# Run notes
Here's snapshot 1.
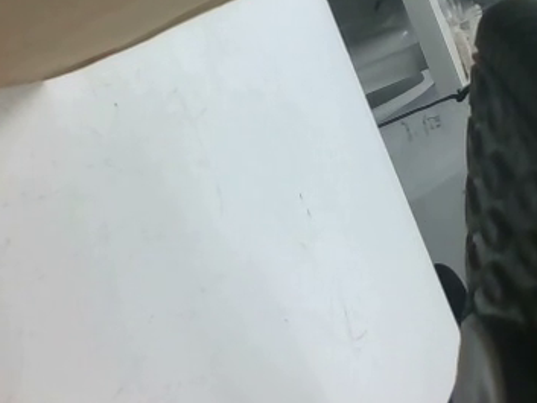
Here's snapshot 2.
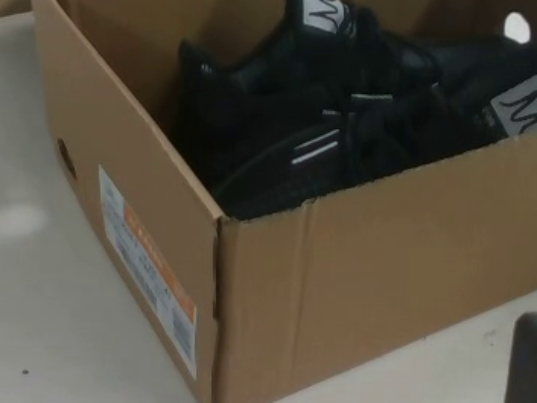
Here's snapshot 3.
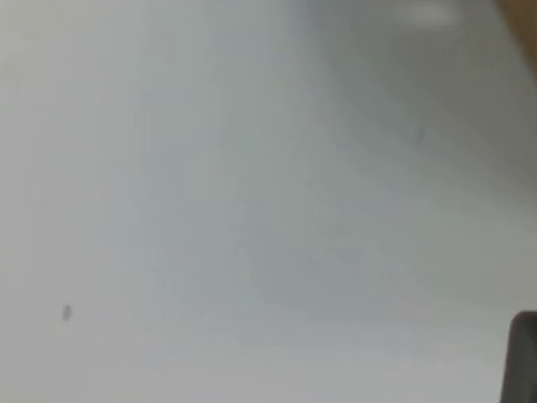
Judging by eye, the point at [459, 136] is 38.3 cm from the camera.
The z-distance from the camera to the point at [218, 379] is 27.7 cm.
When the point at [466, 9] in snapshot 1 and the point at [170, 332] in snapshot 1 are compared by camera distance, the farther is the point at [466, 9] in snapshot 1.
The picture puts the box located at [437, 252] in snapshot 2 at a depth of 41.2 cm.
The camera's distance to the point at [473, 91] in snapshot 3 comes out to 40.9 cm.
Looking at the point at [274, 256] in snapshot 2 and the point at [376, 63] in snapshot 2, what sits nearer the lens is the point at [274, 256] in snapshot 2.
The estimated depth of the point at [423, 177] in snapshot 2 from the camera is 37.0 cm.
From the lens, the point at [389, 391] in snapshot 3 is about 28.0 cm away.
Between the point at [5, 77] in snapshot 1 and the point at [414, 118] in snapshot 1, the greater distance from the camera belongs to the point at [414, 118] in snapshot 1.
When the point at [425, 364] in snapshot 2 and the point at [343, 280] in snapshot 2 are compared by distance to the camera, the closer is the point at [343, 280] in snapshot 2.
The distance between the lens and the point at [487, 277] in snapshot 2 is 45.1 cm.
